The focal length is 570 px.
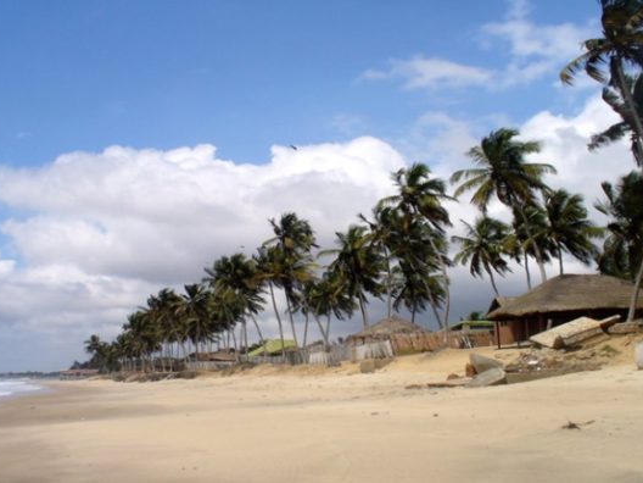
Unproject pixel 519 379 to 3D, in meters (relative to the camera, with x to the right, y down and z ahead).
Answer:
(4.63, 3.24, 13.53)

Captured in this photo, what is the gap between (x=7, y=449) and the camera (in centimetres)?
937

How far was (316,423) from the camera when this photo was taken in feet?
30.6

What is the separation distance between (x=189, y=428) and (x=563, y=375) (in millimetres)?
8907

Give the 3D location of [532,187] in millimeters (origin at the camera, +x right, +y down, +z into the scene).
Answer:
(11336, -2908, 31021)

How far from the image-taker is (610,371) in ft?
44.0

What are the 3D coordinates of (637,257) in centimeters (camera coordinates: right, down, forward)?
(1553, 81, 2851)

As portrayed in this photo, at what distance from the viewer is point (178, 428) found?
10335mm

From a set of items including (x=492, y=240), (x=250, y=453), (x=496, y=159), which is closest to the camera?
(x=250, y=453)

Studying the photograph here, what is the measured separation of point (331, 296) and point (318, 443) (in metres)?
50.8

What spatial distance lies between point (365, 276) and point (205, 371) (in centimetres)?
2736

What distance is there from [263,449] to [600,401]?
18.1 ft

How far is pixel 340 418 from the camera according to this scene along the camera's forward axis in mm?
9742

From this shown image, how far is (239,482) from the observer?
18.2ft

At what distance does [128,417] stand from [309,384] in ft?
34.7

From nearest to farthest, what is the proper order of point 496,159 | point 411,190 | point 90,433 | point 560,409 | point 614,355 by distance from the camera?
1. point 560,409
2. point 90,433
3. point 614,355
4. point 496,159
5. point 411,190

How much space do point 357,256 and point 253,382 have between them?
15500 millimetres

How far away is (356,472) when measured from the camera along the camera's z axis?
5.56 m

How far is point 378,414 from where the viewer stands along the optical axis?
9.96 meters

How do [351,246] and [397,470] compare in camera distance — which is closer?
[397,470]

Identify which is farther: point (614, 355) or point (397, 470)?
point (614, 355)

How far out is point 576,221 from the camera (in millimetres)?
34140

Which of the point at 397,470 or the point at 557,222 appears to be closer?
the point at 397,470
